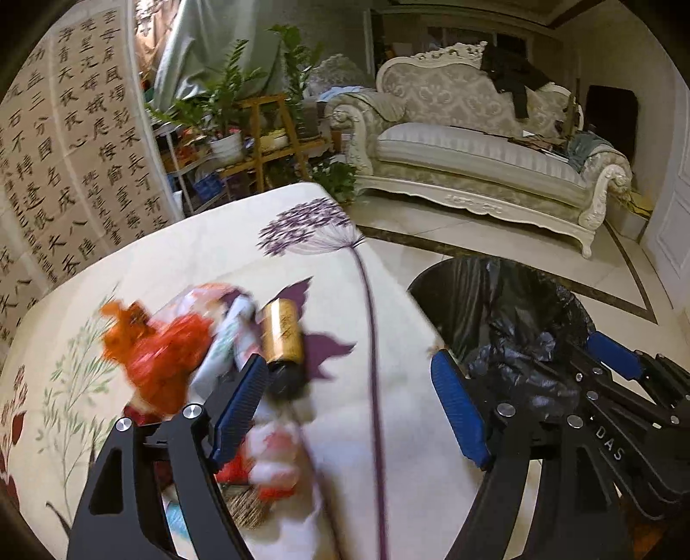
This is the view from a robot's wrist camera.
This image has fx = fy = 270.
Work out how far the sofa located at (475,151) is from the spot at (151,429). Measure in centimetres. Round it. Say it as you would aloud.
One hundred fifty-one centimetres.
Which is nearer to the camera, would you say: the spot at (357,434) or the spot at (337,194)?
The spot at (357,434).
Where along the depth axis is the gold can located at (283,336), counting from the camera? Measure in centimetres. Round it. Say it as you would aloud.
Seventeen centimetres.
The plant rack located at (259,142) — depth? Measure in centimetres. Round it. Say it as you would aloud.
Ninety-seven centimetres.
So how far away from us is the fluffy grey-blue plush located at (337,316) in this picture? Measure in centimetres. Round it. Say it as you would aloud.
Not found.
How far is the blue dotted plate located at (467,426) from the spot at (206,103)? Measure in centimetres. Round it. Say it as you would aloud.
Not in view.
